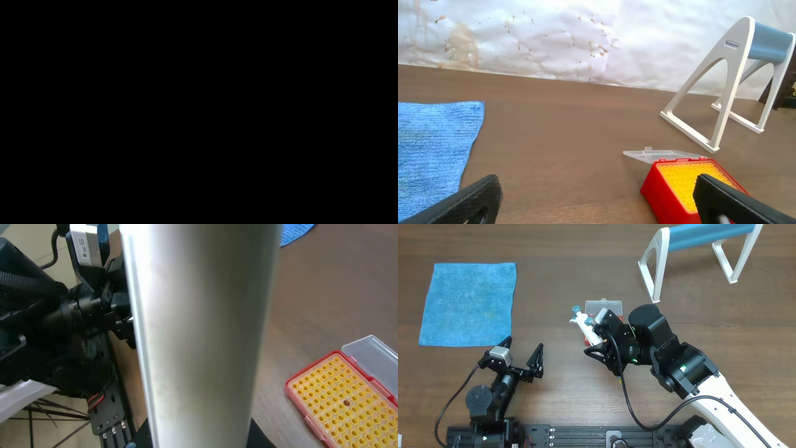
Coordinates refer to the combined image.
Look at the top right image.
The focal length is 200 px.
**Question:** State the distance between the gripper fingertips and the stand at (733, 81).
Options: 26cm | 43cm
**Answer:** 43cm

